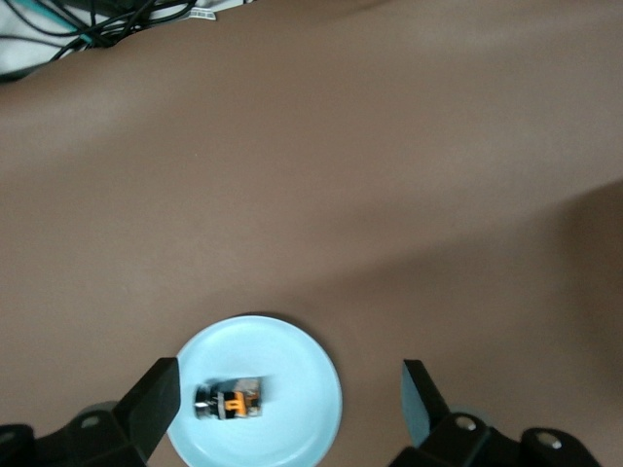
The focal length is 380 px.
Looking through the camera, the light blue plate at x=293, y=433 is about 407mm away.
